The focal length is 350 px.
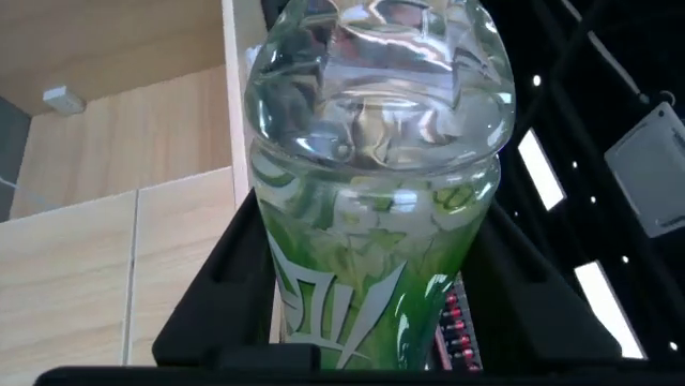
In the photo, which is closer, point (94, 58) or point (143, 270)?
point (143, 270)

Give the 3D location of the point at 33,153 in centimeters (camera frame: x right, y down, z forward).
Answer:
(-113.3, -13.3, 128.4)

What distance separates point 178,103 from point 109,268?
1031 millimetres

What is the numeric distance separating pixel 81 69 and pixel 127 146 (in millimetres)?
285

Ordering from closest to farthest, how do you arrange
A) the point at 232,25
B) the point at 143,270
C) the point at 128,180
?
the point at 143,270 < the point at 232,25 < the point at 128,180

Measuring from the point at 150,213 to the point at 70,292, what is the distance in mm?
114

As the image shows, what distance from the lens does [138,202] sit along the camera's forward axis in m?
0.411

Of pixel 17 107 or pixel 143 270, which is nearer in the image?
pixel 143 270

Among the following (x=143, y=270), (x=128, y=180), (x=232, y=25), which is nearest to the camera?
(x=143, y=270)

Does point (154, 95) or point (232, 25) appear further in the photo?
point (154, 95)

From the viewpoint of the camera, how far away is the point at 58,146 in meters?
1.278

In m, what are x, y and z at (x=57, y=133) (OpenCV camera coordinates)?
(-1.065, -0.212, 1.308)

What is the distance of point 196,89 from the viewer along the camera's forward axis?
1281mm

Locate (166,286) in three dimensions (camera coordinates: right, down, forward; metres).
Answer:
(-0.177, 0.099, 0.355)

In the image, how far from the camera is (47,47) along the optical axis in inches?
42.74

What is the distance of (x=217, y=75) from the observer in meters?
1.289

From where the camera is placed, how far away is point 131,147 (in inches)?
47.58

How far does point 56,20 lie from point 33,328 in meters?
1.065

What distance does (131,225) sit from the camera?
0.397m

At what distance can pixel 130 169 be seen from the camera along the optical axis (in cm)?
116.3

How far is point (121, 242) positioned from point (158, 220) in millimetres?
48

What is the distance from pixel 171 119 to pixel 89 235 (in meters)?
0.936

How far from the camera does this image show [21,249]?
0.416 metres
